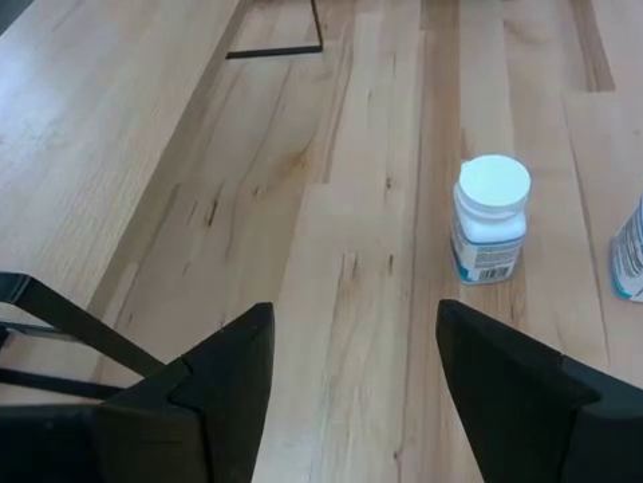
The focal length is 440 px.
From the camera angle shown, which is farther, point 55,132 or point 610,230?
point 610,230

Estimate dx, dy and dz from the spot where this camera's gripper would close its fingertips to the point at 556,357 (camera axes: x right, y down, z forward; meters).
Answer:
(0.031, -0.001, -0.036)

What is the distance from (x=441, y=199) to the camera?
1.150 ft

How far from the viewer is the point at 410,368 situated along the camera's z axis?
0.922ft

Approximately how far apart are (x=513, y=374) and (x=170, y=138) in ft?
0.670

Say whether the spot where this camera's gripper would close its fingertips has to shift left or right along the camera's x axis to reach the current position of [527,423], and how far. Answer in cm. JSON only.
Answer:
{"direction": "right", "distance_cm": 2.4}

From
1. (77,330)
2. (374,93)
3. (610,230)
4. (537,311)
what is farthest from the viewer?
(374,93)

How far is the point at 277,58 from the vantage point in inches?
19.58

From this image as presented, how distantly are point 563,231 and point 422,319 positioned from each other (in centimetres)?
12.4

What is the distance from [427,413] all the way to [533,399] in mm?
217

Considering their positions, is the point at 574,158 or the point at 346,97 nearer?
the point at 574,158

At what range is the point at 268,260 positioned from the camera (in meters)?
0.347

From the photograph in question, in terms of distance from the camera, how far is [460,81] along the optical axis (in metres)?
0.423

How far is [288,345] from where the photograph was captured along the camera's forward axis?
30.4cm

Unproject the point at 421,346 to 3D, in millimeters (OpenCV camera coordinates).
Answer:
(66, 70, 288)

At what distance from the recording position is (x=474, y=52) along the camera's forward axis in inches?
17.36

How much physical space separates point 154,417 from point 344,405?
24.7 cm

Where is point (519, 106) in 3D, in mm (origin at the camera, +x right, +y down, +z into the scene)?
(177, -121, 391)

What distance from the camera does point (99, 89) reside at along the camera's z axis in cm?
26.2

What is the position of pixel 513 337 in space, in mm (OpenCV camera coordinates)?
(36, 18, 82)

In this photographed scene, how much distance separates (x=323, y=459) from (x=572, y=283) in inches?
7.87

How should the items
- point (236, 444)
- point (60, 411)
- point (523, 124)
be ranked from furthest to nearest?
point (523, 124), point (236, 444), point (60, 411)

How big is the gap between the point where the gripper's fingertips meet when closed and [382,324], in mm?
198

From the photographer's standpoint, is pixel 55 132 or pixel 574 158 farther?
pixel 574 158

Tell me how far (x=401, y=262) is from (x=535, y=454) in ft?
0.855

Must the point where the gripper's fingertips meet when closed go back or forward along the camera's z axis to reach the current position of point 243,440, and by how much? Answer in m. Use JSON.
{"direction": "back", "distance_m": 0.032}

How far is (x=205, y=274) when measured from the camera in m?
0.350
